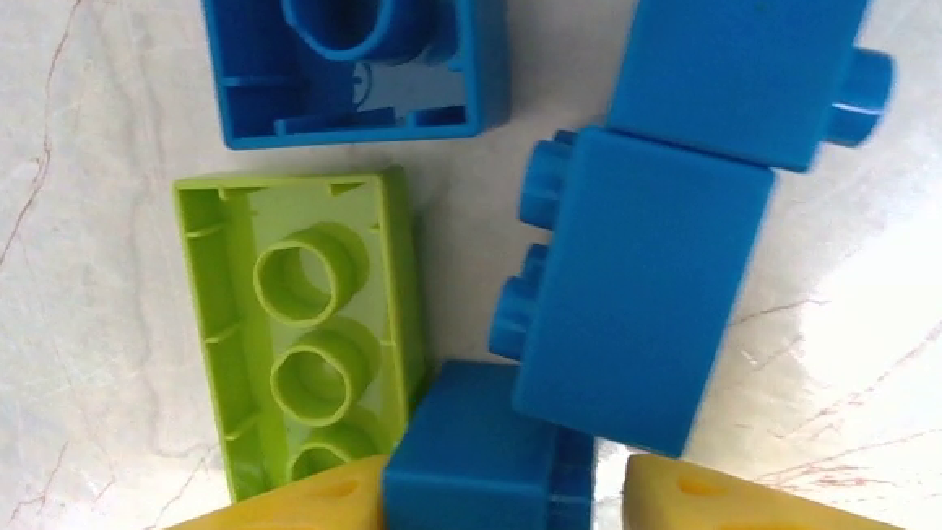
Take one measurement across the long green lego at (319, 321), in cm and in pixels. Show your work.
Physical size ≈ 3.4 cm
Opposite edges: (202, 341), (419, 305)
Size in pixels = √((419 - 202)² + (341 - 305)²) = 220 px
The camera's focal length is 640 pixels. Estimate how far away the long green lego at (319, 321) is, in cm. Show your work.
Distance = focal length · physical size / size in pixels = 640 · 3.4 / 220 = 9.9 cm
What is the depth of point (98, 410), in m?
0.12
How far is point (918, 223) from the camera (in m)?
0.09
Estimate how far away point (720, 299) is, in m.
0.06
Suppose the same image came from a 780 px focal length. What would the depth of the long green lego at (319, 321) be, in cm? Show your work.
Distance = focal length · physical size / size in pixels = 780 · 3.4 / 220 = 12.1 cm
